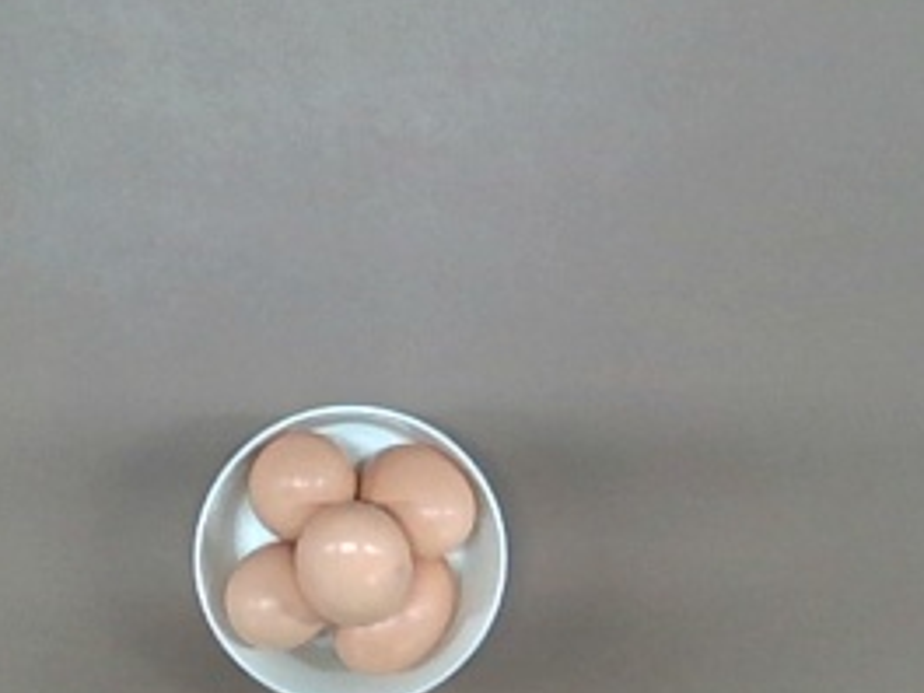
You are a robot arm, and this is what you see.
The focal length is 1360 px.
Prompt: When sorting by increasing size, is it an error if the bowl at (302, 673) comes earlier than the egg at (351, 558)?
Response: Yes

Prompt: If only the left half of the picture were kept, would the part of the bowl at (302, 673) be cropped out?
Response: No

Prompt: At the same distance, could all of the egg at (351, 558) be captured in a frame sized to just contain the bowl at (302, 673)?
Response: Yes

Prompt: Turning the camera which way, right or left, would fail to move the bowl at (302, 673) toward the centre of the frame?
Response: Right

